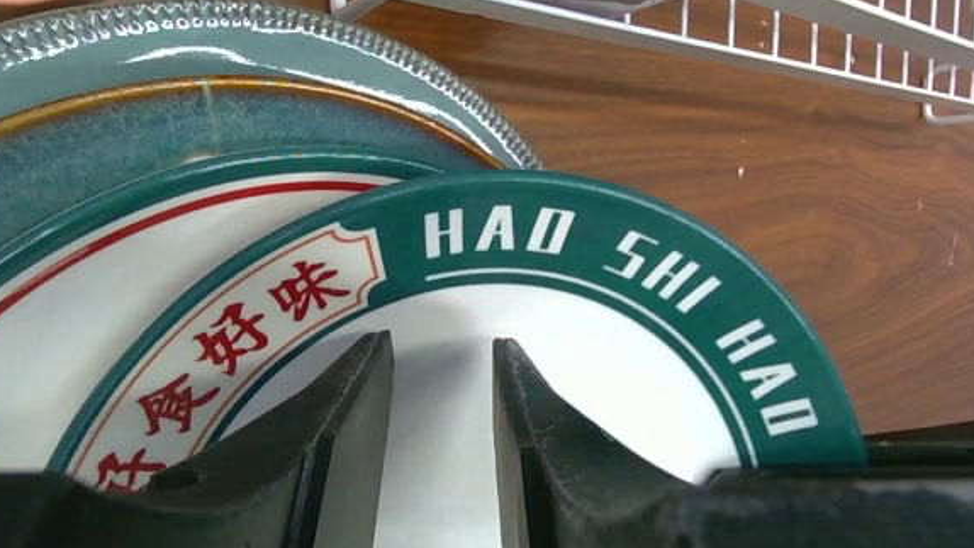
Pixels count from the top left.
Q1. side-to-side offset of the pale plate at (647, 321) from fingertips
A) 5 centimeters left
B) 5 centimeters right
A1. B) 5 centimeters right

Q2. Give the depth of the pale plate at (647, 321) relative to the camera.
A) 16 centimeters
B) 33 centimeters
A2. A) 16 centimeters

